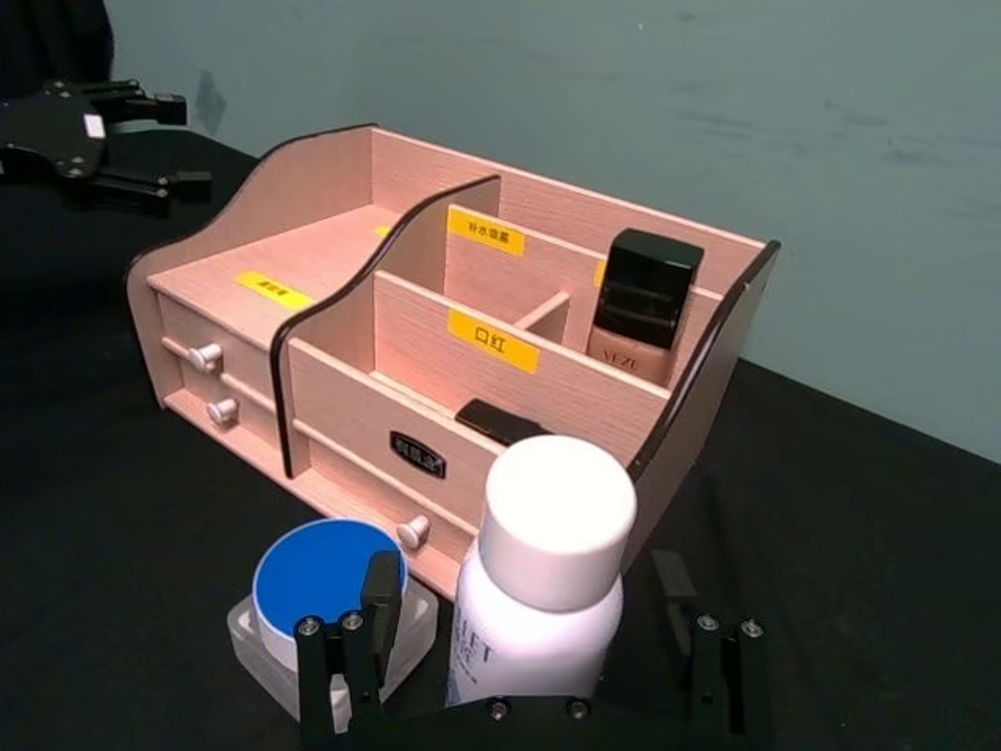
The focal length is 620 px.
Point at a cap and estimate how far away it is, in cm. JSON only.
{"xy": [560, 496], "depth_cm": 14.0}
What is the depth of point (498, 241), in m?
0.33
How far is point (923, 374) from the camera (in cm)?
42.3
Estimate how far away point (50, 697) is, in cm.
23.1
